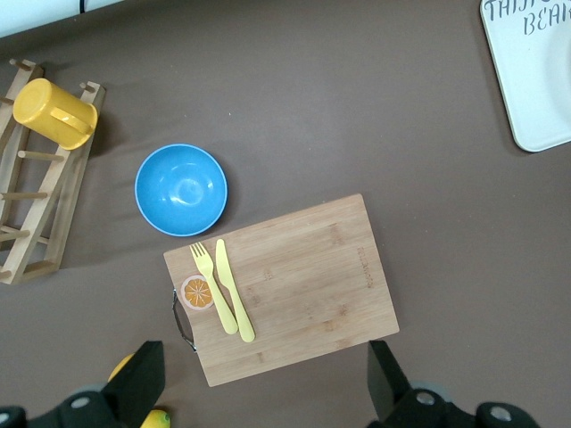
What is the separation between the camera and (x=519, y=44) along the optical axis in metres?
0.538

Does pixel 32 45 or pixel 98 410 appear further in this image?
pixel 32 45

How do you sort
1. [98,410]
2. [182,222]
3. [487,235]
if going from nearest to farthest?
[98,410] < [182,222] < [487,235]

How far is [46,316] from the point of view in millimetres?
570

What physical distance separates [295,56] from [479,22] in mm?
293

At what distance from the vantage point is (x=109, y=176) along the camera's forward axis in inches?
21.72

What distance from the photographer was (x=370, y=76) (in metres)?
0.541

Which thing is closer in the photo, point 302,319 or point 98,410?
point 98,410

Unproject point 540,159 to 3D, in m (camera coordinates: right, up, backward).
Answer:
(0.407, 0.095, -0.554)

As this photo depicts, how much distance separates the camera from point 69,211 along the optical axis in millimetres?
543

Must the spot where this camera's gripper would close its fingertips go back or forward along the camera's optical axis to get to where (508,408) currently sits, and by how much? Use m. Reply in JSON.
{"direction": "back", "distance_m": 0.068}

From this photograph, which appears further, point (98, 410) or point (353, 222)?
point (353, 222)

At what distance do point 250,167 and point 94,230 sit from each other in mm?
275

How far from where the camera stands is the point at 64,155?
1.630 feet

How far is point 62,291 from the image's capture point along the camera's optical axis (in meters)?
0.567

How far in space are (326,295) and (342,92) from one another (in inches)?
12.74

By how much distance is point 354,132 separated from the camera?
1.799 feet

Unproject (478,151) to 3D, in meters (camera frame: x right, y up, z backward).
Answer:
(0.306, 0.108, -0.552)

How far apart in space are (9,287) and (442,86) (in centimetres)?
77.4

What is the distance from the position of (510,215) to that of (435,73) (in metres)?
0.260

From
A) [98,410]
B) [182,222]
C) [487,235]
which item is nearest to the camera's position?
[98,410]

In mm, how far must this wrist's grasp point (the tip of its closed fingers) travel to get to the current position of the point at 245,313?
403

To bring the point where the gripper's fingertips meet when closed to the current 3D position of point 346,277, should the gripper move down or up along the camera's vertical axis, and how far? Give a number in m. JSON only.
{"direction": "down", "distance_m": 0.033}

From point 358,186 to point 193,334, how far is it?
363 mm

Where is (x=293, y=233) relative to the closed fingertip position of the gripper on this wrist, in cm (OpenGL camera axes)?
(1.8, 3.8, -38.2)

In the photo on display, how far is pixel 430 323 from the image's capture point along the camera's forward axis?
1.882 ft

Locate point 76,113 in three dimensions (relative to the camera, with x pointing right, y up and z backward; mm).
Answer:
(-283, 139, -457)
